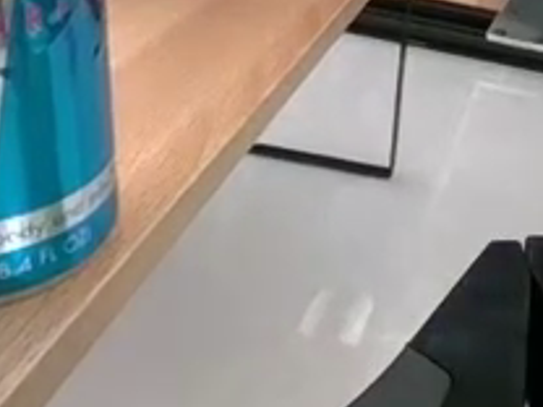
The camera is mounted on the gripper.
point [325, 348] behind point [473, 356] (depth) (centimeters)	30.0
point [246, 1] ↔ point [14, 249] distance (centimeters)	16.6
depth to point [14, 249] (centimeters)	16.1
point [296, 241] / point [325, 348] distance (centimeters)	7.9
